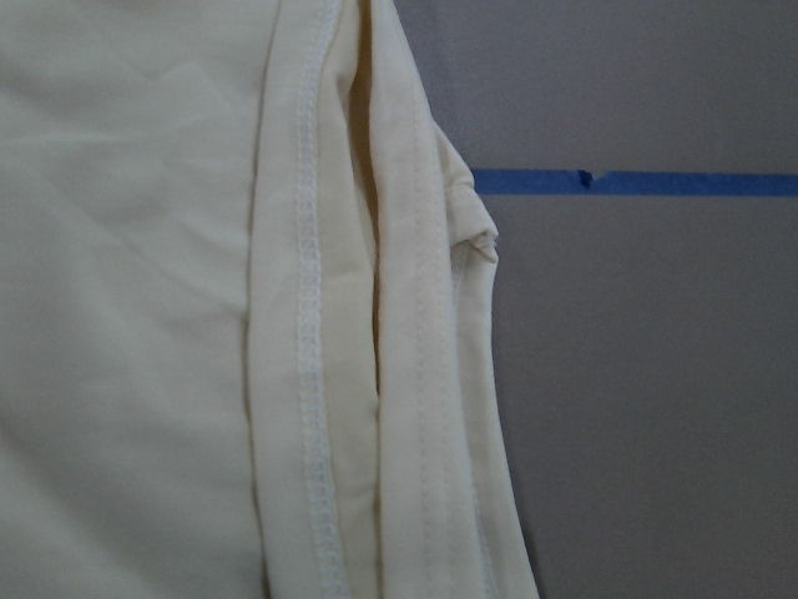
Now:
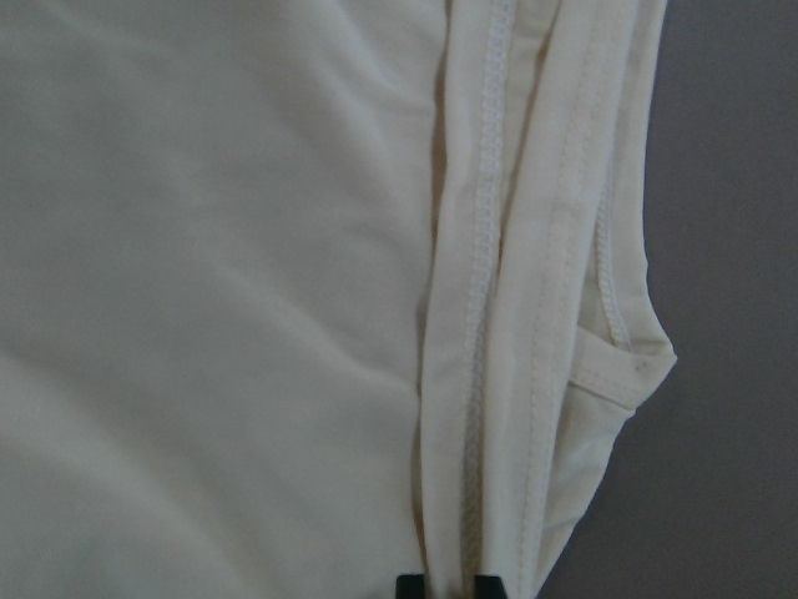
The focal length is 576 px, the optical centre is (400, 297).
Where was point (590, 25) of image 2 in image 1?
[420, 447]
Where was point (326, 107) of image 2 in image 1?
out of view
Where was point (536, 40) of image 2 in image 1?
[367, 490]
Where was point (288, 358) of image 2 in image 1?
out of view
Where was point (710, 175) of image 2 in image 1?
[600, 539]
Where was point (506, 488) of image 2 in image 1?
out of view
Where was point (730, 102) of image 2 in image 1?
[592, 449]
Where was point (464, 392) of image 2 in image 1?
out of view
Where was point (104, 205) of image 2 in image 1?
out of view
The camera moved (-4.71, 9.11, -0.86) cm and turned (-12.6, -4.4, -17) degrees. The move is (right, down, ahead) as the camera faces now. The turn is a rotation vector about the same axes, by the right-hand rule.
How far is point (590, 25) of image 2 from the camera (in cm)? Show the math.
Same point in image 1: (420, 447)
Lens distortion: small
Without the rotation = (420, 447) rotated by (12.6, 4.4, 17) degrees = (437, 325)
Shift in y = 325 − 25 = 300 px
Pixels from centre = 325 − 297 = 28 px
Depth = (focal length × move down − pixels from centre × move ahead) ÷ shift = (576 × 9.11 − 28 × (-0.86)) ÷ 300 = (5247.36 − (-24.08)) ÷ 300 = 5271.44 ÷ 300 = 17.6 cm
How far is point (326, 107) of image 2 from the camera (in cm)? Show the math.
Same point in image 1: out of view, so can't triangulate
Estimated depth ≈ 15.9 cm
